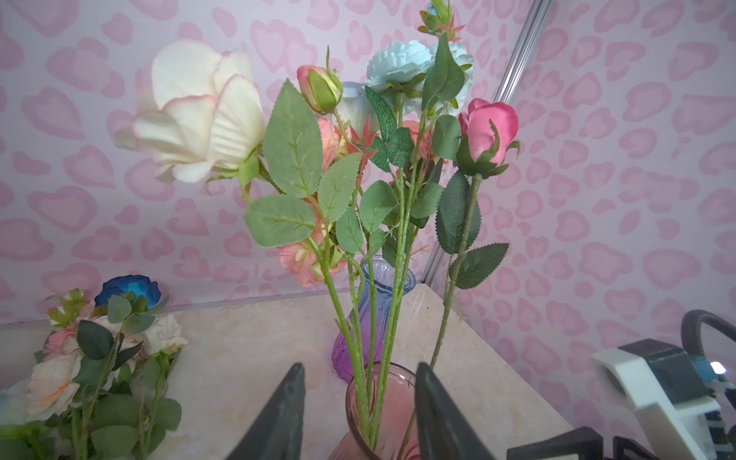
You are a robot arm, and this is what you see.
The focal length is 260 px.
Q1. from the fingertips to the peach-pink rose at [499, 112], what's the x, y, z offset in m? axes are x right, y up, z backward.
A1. (0.118, 0.142, -0.120)

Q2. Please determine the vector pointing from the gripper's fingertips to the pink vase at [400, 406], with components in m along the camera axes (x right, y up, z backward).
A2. (0.045, -0.124, -0.178)

